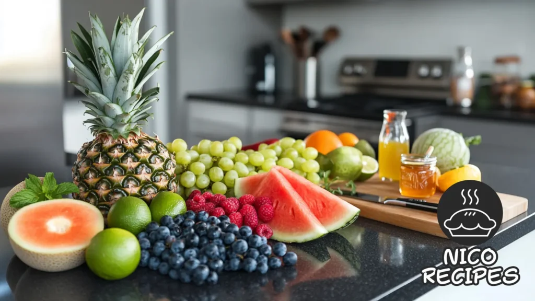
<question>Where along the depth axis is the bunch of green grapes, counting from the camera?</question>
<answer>122.8 cm</answer>
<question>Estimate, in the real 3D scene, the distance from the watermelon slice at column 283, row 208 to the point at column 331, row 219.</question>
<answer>6.5 cm</answer>
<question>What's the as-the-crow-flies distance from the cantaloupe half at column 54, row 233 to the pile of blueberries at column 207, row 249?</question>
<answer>18.5 cm</answer>
